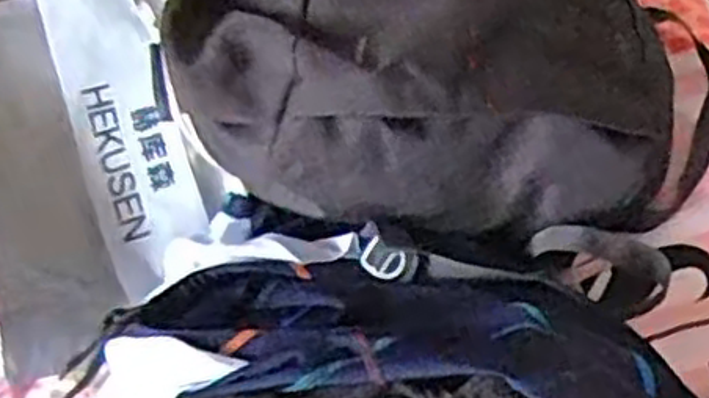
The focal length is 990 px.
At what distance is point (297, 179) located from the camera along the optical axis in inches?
24.13

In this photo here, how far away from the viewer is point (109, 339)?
0.620 m

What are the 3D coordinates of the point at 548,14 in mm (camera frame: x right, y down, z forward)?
(129, -122, 639)

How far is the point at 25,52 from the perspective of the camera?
713 millimetres

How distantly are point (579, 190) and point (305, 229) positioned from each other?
18.2 cm

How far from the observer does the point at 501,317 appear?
55.6 centimetres

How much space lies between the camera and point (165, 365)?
586 millimetres

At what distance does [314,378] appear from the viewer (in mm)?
530

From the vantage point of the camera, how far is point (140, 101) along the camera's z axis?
718 mm

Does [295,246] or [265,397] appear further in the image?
[295,246]

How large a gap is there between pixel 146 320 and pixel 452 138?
20.8 cm

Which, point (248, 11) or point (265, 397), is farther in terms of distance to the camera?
point (248, 11)

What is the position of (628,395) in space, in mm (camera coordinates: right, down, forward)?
(149, 107, 535)

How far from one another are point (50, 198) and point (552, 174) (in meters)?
0.332

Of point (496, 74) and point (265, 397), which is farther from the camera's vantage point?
point (496, 74)

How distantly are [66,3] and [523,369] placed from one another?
0.419 meters

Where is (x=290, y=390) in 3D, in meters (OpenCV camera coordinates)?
(-0.031, 0.098, 0.531)

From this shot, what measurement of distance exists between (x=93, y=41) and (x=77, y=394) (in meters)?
0.240

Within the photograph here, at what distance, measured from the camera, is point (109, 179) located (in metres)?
0.711

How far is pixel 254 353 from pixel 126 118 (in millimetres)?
232

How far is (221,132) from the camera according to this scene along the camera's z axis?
0.617 meters
